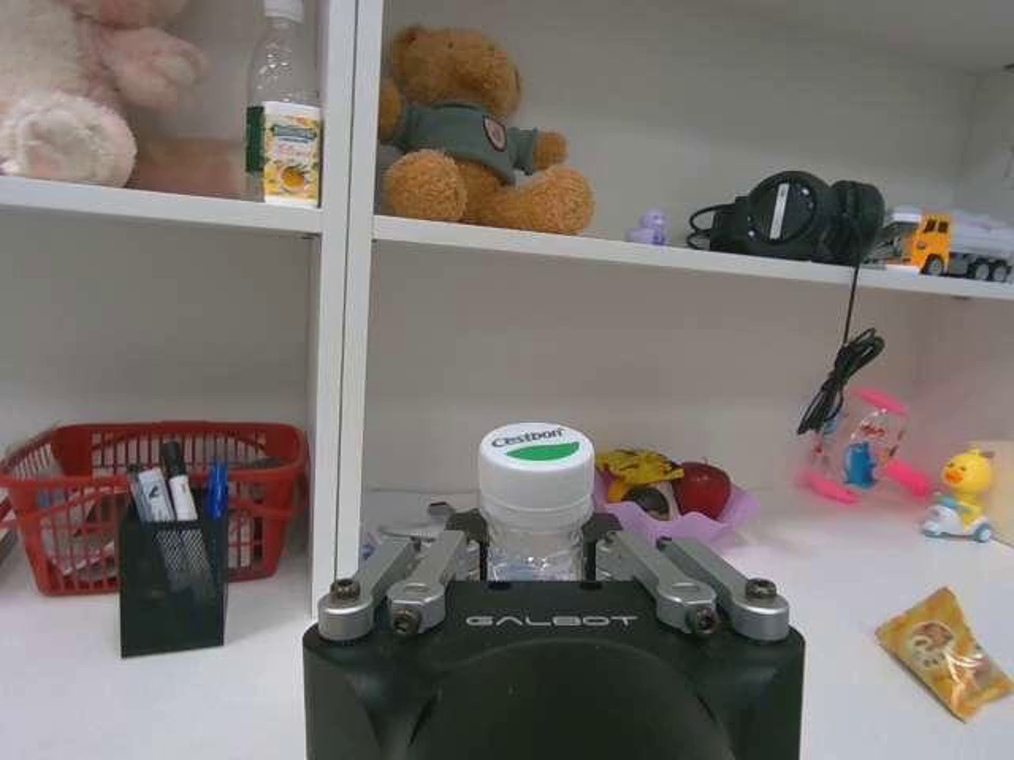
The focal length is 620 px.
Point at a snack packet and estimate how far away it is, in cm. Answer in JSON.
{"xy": [941, 642], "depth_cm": 51.1}
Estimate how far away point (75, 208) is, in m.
0.418
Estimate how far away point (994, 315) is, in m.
0.931
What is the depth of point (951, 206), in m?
0.996
